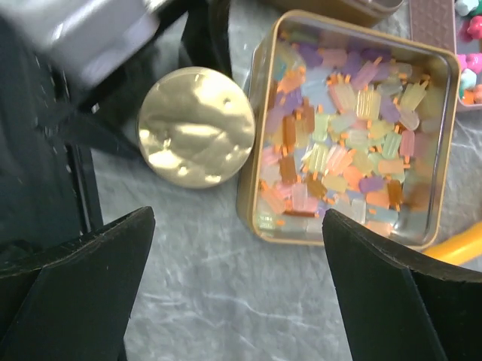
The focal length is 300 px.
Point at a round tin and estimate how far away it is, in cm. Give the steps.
Pixel: (197, 126)
Endpoints: (196, 67), (196, 188)
Size in the image = 188 - 67 = 121 px
Real size ~ 8.5 cm
Depth = focal length * real size / size in the image = 300 * 8.5 / 121 = 21.1 cm
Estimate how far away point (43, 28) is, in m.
0.093
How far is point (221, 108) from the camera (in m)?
0.208
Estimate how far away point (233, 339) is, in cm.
29.7
